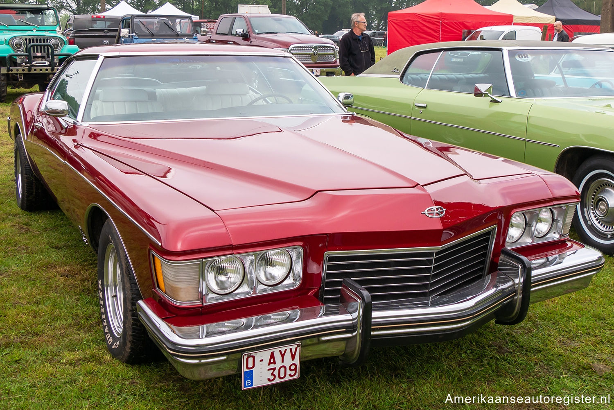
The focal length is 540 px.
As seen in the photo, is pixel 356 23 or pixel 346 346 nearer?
pixel 346 346

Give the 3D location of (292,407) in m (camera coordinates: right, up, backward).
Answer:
(-0.06, -0.87, -2.33)

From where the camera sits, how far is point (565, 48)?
5086 mm

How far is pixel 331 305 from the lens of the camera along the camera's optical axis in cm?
205

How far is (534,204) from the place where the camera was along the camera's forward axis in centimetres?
252

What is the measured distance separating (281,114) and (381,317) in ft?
5.74

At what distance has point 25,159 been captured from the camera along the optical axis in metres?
4.52

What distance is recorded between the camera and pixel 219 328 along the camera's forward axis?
1.88 m

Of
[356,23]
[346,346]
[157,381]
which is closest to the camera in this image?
[346,346]

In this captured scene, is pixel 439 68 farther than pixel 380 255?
Yes

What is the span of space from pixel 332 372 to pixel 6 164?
18.5ft

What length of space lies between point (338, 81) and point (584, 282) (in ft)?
14.6

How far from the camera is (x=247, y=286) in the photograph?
2031 mm

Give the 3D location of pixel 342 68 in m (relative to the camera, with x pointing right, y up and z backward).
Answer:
(0.57, 2.19, -8.70)

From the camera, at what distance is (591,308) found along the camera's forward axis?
330 centimetres

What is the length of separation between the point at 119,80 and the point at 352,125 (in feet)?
4.77

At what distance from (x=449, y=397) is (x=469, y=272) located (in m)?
0.57

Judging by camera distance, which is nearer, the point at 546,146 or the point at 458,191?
the point at 458,191

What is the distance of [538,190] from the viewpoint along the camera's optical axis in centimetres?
255

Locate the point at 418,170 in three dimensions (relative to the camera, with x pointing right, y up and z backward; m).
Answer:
(0.51, 0.16, -2.47)

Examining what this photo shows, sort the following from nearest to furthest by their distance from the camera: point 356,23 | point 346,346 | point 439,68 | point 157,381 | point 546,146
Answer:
point 346,346
point 157,381
point 546,146
point 439,68
point 356,23

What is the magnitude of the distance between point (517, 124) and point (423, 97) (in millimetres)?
1135

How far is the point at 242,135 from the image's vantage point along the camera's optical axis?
291cm
